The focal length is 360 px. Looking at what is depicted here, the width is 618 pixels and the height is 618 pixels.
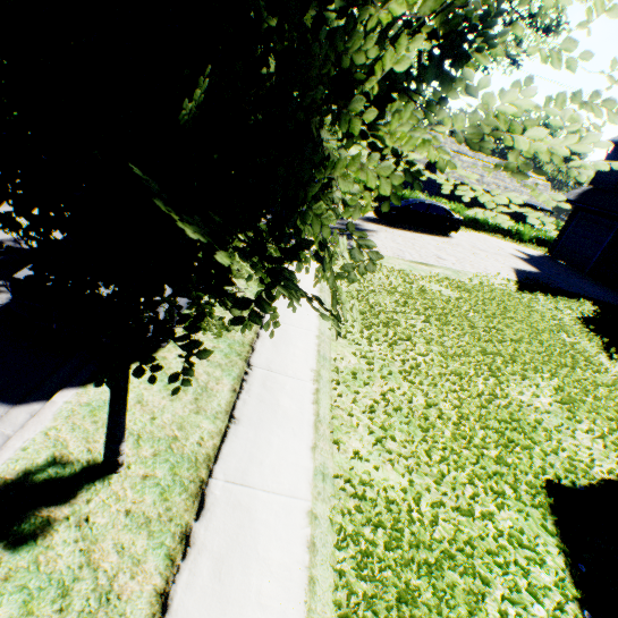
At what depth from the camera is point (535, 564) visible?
13.9ft

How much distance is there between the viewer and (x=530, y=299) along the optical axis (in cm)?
1356

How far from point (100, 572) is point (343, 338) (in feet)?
19.4

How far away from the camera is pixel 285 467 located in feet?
14.4

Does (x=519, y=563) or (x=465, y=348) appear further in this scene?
(x=465, y=348)

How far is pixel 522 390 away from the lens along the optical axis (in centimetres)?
769

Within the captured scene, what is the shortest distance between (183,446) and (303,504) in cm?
155

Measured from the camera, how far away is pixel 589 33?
4.88 feet

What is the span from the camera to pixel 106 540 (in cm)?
311

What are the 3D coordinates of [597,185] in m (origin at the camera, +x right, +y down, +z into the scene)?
(17.01, -7.28, 22.37)

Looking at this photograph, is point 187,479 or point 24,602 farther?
point 187,479

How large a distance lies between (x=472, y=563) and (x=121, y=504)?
3815mm

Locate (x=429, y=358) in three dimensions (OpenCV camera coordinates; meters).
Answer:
(2.70, 1.14, 8.27)

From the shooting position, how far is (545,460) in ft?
19.4

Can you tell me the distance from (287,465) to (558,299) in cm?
1314

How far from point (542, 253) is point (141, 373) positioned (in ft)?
93.0

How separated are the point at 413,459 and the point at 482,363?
4097 mm

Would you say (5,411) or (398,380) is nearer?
(5,411)

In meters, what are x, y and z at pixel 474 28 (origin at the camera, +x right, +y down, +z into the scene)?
(0.57, -0.97, 1.31)

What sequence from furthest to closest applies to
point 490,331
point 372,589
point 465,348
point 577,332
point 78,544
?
point 577,332
point 490,331
point 465,348
point 372,589
point 78,544

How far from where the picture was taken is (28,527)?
3010 millimetres

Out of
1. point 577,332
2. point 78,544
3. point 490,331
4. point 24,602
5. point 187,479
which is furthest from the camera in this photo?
point 577,332

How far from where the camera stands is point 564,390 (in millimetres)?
7844
